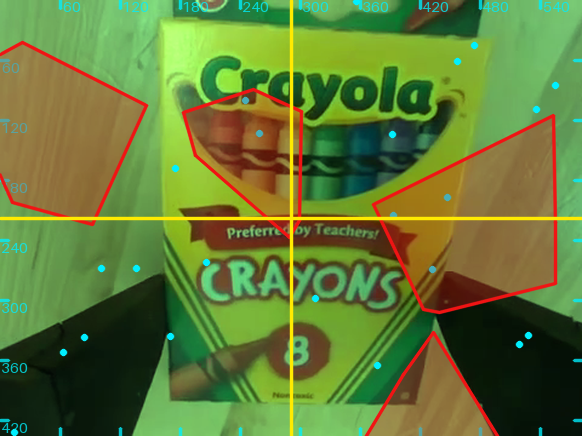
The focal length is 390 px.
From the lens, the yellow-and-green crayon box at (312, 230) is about 0.091 meters away.
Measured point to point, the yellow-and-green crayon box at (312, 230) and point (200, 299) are 0.032 meters apart.
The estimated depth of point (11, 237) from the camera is 0.100 meters.
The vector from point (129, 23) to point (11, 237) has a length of 0.063 meters.
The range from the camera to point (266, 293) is 0.095 meters.
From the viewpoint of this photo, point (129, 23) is 0.087 meters away.
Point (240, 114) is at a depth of 0.083 meters.
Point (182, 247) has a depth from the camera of 0.091 meters.
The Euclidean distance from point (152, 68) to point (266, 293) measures 0.060 meters.
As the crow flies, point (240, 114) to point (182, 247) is 0.033 meters.
